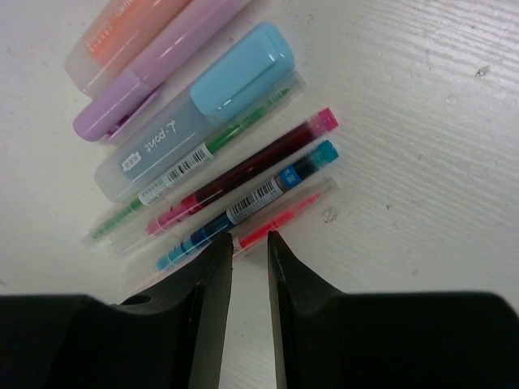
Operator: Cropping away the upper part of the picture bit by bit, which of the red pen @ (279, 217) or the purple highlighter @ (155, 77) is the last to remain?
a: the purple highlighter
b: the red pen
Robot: b
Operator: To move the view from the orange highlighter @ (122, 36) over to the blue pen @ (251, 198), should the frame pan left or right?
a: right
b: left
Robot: a
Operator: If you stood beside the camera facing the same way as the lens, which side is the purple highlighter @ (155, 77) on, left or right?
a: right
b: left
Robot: b
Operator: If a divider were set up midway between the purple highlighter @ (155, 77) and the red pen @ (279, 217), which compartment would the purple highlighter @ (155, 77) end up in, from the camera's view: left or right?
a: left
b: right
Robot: a
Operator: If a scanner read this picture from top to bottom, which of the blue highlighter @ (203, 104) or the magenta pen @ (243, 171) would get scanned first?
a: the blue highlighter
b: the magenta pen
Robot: a
